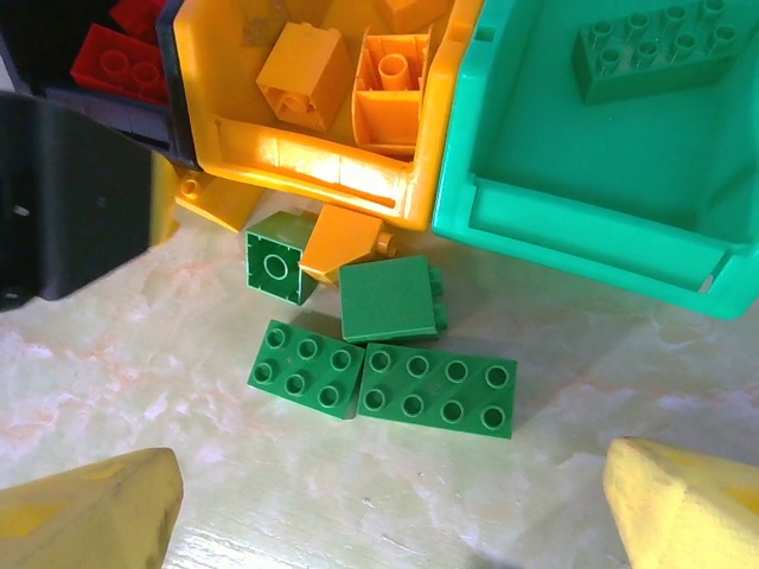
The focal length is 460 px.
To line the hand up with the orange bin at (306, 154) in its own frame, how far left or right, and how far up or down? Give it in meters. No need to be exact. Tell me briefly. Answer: Move 0.04 meters left and 0.04 meters up.
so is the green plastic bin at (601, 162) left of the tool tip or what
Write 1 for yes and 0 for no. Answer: 0
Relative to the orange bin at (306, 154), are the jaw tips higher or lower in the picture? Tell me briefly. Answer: In the picture, the jaw tips appear lower than the orange bin at (306, 154).
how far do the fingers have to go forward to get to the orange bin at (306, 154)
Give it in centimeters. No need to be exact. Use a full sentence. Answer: Counting only the direction the gripper points, the orange bin at (306, 154) is ahead of the jaw tips by 14 centimeters.
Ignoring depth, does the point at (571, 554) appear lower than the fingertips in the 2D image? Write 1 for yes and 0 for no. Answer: 1.
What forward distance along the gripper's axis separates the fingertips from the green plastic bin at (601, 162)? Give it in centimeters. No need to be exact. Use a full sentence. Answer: Looking down the gripper's axis, the fingertips are behind the green plastic bin at (601, 162) by 15 centimeters.
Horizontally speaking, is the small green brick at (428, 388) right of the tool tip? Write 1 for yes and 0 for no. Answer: 1
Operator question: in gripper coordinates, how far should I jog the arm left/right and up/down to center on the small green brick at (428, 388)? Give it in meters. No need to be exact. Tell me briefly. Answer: Go 0.02 meters right and 0.05 meters down.
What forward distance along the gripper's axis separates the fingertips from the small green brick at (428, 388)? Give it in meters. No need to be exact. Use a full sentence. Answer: The remaining forward travel before the fingers are even with the small green brick at (428, 388) is 0.09 meters.
